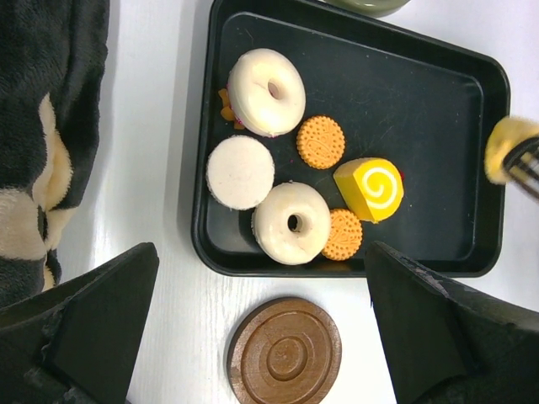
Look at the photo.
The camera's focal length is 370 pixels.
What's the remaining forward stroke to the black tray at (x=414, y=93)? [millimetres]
254
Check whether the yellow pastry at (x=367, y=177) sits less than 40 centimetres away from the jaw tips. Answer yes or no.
yes
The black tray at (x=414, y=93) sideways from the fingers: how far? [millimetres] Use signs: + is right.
163
